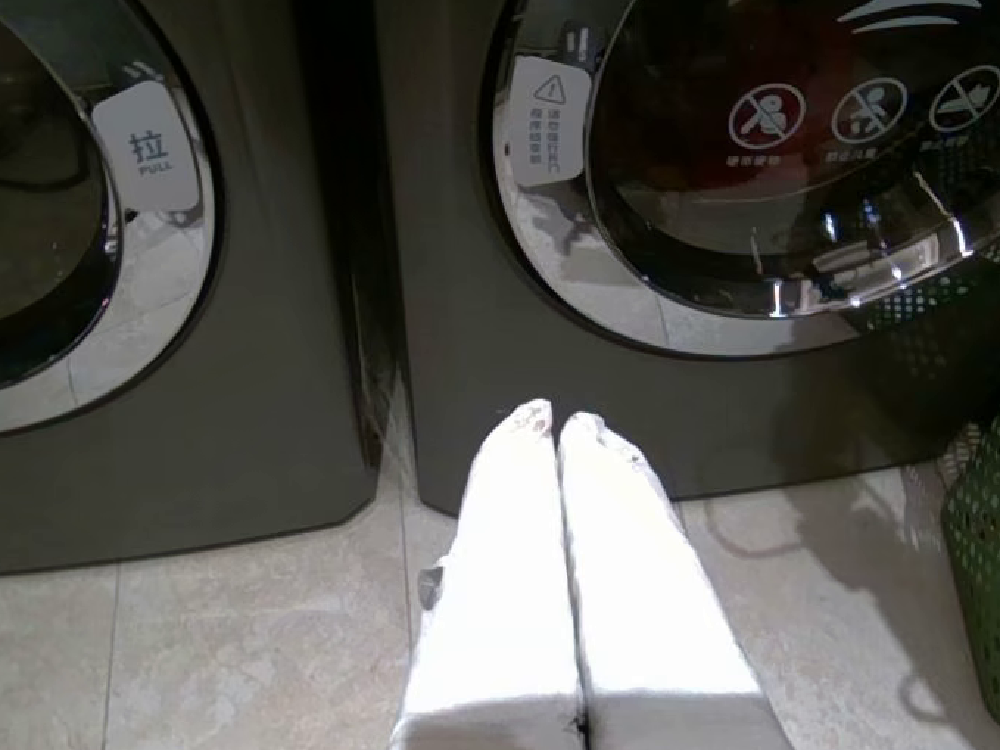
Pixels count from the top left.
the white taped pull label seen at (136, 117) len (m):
0.090
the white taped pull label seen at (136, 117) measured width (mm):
57
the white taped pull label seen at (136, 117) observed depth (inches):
24.5
